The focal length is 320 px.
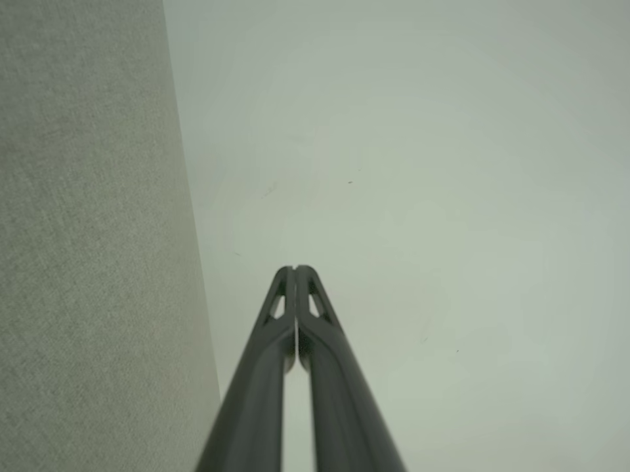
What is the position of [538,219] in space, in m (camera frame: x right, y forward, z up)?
(0.420, 0.640, 0.031)

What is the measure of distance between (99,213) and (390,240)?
0.573 meters

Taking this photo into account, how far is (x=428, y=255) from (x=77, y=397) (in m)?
0.642

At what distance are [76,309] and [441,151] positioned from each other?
1.900 feet

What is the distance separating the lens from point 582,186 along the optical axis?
59.2cm

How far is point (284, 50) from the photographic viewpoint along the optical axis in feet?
1.647

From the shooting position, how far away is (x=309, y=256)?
2.311 feet

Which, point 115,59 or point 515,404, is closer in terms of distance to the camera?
point 115,59

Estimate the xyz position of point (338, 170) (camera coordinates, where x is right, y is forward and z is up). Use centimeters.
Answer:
(4.1, 60.7, 12.3)

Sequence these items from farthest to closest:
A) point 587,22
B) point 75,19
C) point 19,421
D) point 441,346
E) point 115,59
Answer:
1. point 441,346
2. point 587,22
3. point 115,59
4. point 75,19
5. point 19,421

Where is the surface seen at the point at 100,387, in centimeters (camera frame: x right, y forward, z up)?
(-12.9, 18.2, -9.2)

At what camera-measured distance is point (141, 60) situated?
0.757 feet

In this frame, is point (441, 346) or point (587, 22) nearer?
point (587, 22)

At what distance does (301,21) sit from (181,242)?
39.5 centimetres

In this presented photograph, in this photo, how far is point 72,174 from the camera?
0.161m

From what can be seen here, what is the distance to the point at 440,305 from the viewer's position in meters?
0.753

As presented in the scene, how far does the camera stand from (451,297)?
0.740 m

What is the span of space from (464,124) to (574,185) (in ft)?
0.756

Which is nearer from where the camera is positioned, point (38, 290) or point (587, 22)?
point (38, 290)

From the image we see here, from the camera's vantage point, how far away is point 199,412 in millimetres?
362

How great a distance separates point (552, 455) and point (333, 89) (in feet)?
3.778

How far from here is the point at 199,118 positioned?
21.79 inches

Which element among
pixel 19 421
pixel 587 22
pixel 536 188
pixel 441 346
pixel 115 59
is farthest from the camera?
pixel 441 346
